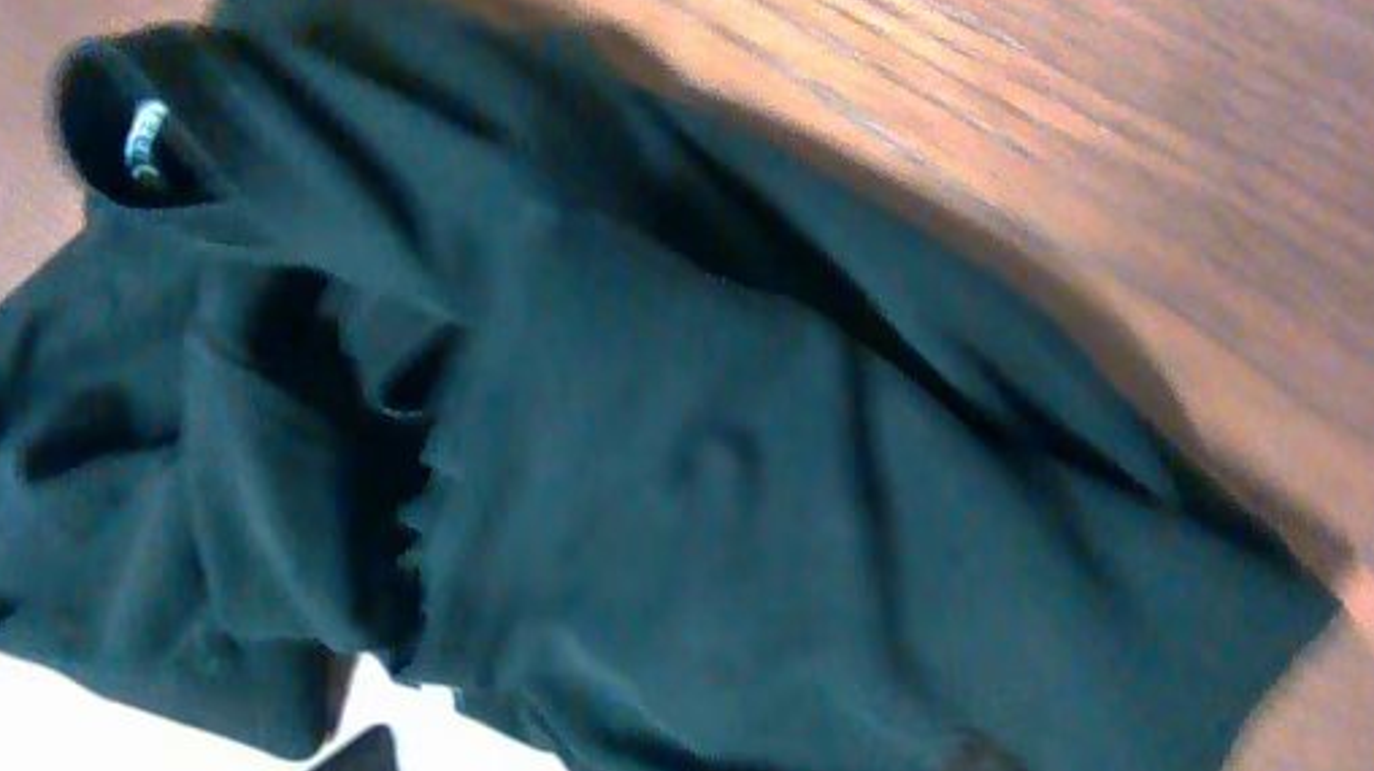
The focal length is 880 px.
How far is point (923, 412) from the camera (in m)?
0.216
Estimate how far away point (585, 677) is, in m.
0.240
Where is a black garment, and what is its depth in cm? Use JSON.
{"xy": [774, 528], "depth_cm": 22.1}
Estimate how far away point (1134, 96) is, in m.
0.218
